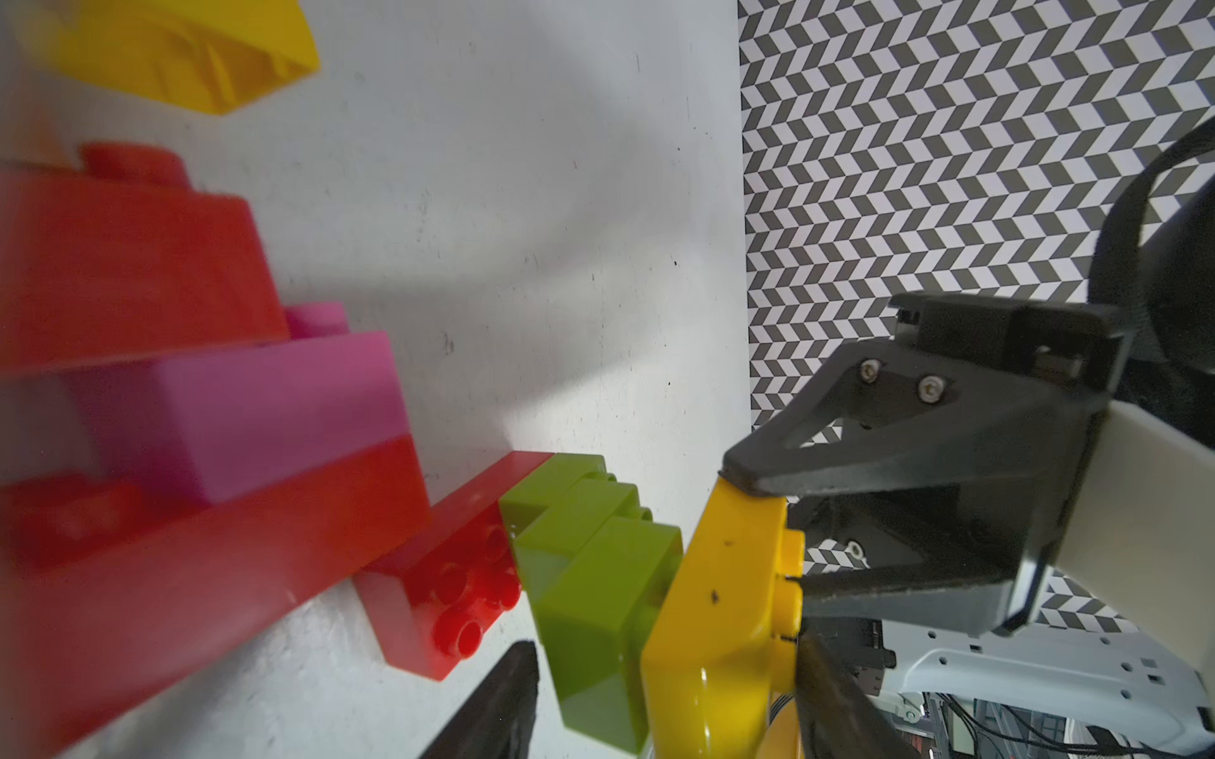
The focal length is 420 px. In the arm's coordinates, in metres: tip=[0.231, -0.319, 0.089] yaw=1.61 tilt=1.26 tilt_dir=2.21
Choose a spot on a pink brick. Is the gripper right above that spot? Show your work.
Pink brick: at (209, 425)
Where the gripper would land: (485, 619)
Offset right in the image ~ -0.062 m
Offset up in the image ~ 0.044 m
Image right, in the arm's axes = (cos(yaw), sin(yaw)) = (cos(1.61), sin(1.61)) = (-0.039, 0.999)
Image up, in the arm's axes = (-sin(yaw), cos(yaw)) = (-0.999, -0.039)
Move = offset right * image right + offset up * image up = -0.062 * (-0.039, 0.999) + 0.044 * (-0.999, -0.039) = (-0.042, -0.064) m
Target = tip + move = (0.231, -0.319) + (-0.042, -0.064) = (0.189, -0.383) m
Distance to move = sqrt((-0.042)**2 + (-0.064)**2) = 0.077 m
Lined up (within 0.02 m)? 0.077 >= 0.02, so no
